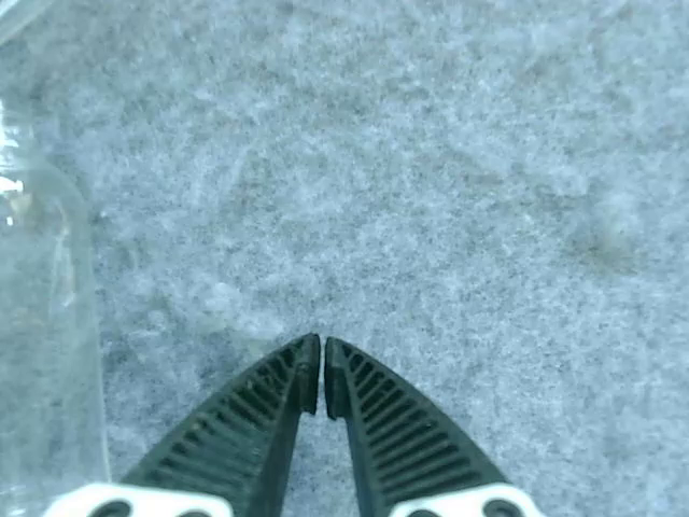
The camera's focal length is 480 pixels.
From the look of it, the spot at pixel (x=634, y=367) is 0.133 m from the camera.
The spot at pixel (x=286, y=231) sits 0.145 m from the camera.
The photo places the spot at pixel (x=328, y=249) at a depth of 0.143 m.
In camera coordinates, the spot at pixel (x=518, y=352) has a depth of 0.136 m.
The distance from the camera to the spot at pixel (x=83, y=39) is 0.159 m.
